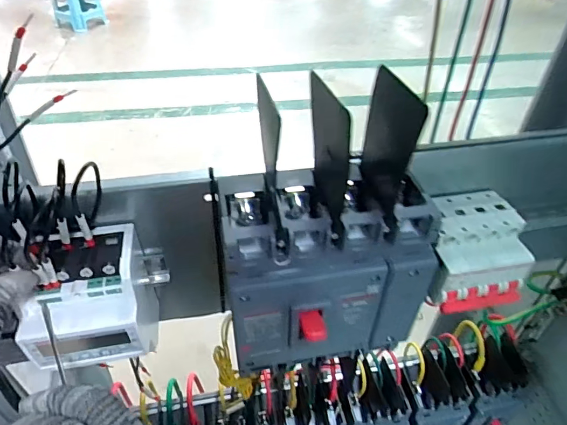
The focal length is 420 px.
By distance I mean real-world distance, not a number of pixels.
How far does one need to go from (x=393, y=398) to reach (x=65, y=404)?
40.2cm

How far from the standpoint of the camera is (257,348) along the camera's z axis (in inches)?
12.12

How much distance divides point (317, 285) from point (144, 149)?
2.332 metres

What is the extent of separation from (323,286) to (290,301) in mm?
25

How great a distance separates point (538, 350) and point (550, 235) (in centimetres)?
18.9

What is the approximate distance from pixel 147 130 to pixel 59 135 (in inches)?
18.54

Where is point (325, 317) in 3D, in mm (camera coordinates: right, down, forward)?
(29, 73, 290)

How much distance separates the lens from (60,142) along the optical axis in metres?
2.324

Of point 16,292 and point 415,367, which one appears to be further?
point 415,367

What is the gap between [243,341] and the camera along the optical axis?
296 mm

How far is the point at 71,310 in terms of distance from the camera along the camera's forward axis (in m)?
0.280

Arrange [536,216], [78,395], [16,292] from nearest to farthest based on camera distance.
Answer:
[78,395], [16,292], [536,216]

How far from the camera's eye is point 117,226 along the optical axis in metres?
0.301

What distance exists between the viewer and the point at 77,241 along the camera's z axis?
0.939 feet

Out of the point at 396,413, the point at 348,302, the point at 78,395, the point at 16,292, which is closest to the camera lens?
the point at 78,395

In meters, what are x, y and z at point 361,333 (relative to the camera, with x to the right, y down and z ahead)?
(0.061, 0.093, 0.323)

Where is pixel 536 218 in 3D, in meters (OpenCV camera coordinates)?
(0.237, 0.006, 0.393)

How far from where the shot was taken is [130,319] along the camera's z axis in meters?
0.279

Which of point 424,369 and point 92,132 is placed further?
point 92,132

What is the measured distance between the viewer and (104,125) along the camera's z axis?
2426 millimetres

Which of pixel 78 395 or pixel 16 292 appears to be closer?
pixel 78 395

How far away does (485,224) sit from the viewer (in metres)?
0.321

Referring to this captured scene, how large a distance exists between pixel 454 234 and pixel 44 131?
2507 millimetres
